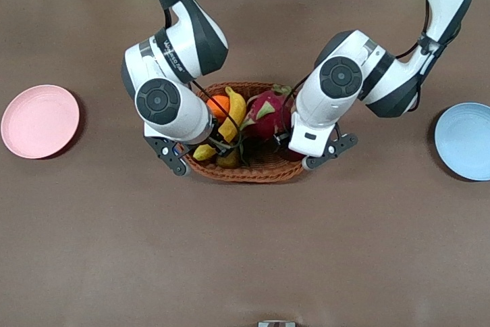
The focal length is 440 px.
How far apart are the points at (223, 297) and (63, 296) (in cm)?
36.0
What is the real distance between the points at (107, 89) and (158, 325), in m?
0.597
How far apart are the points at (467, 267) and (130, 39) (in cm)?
102.3
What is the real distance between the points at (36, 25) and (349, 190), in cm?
97.0
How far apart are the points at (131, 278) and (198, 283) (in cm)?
15.5
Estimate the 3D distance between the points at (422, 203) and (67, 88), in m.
0.945
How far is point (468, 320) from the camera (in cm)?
96.8
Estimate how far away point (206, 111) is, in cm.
78.7
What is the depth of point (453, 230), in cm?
103.5
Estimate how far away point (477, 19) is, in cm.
122.8
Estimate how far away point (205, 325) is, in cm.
97.2
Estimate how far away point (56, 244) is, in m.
1.037
